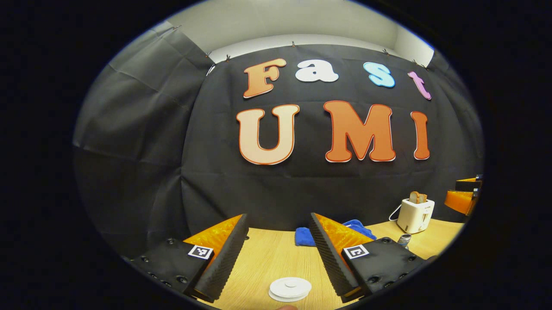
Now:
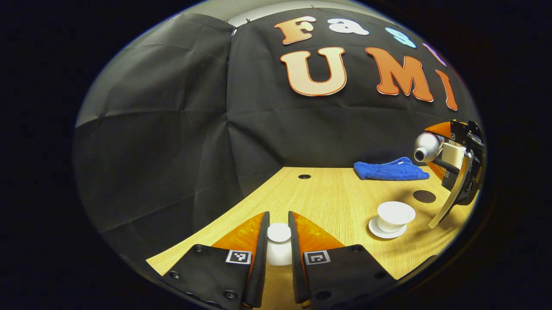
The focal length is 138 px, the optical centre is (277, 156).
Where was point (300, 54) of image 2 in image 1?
[255, 113]
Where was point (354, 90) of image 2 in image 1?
[300, 159]
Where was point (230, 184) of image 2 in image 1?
[179, 231]
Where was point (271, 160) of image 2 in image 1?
[218, 218]
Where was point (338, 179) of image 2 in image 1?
[274, 243]
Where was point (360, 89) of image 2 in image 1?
[307, 157]
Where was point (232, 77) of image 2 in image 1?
[192, 131]
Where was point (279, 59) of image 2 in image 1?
[235, 117]
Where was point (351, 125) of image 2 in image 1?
[293, 194]
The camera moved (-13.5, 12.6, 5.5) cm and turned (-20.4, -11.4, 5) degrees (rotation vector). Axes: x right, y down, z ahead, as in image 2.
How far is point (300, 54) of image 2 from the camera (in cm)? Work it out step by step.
Match in image 1: (255, 113)
Lens distortion: too large to triangulate
Estimated depth ≈ 51.0 cm
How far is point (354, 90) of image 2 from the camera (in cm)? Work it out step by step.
Match in image 1: (300, 159)
Lens distortion: too large to triangulate
Estimated depth ≈ 48.5 cm
